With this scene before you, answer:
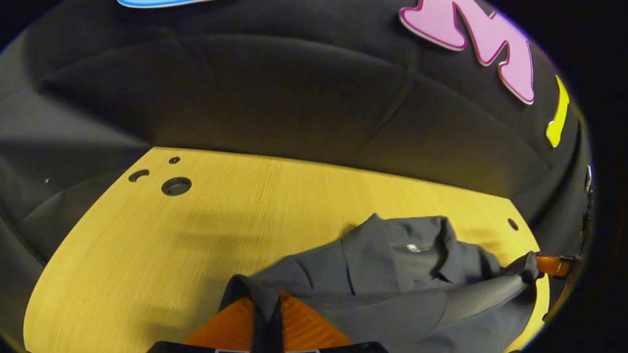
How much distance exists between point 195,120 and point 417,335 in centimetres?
47.6

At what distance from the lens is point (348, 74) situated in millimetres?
262

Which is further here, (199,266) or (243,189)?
(243,189)

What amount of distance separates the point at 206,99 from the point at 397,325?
42.3cm

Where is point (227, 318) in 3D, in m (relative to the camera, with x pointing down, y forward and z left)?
(0.084, 0.084, 0.041)

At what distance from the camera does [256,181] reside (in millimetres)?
356

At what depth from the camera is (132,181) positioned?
0.296 metres

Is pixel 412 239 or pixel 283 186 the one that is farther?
pixel 283 186

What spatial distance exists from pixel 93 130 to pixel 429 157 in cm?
68.0

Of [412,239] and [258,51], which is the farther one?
[412,239]

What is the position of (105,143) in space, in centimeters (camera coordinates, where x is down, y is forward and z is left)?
(-9.6, 28.5, 41.5)

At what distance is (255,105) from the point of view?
30.5 centimetres

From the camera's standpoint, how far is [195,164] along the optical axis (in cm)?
36.9

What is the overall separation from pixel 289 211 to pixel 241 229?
7.8cm

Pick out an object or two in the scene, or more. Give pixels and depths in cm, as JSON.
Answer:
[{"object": "dark grey collared shirt", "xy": [412, 288], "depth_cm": 21.7}]

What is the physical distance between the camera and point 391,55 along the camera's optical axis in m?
0.229

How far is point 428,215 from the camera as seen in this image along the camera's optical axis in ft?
1.183

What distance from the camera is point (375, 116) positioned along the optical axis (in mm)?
323
